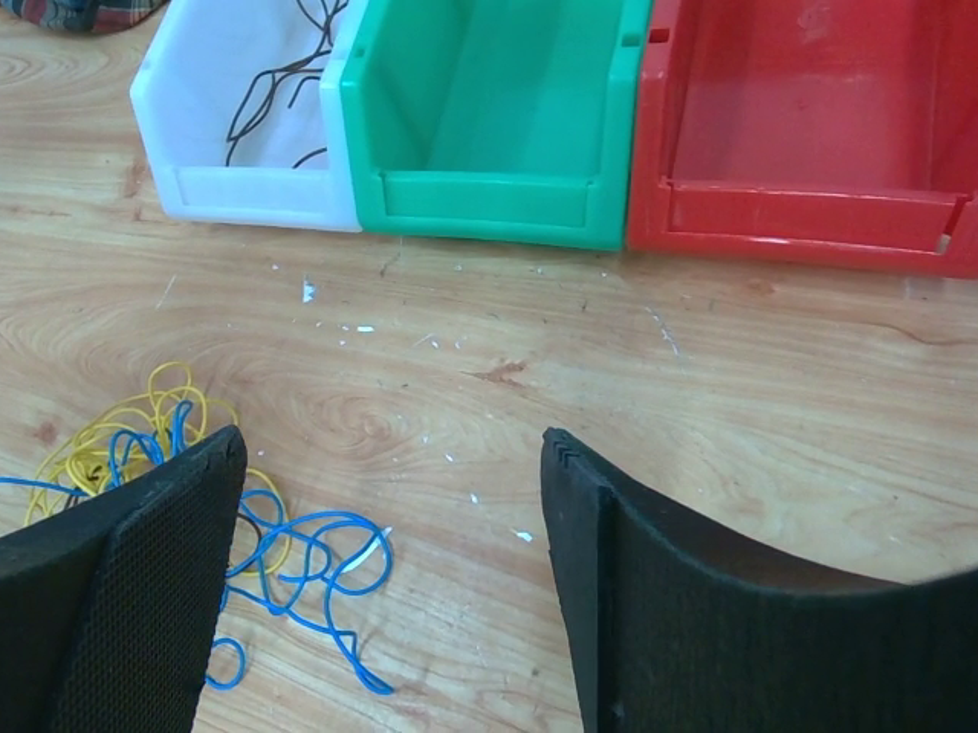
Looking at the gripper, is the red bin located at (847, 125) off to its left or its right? right
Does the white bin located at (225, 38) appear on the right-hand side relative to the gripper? No.
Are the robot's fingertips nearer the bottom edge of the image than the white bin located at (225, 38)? Yes.
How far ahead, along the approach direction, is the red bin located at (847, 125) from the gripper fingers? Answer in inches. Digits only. 7.0
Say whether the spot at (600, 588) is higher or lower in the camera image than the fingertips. Lower.
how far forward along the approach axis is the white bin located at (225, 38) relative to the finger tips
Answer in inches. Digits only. 11.4
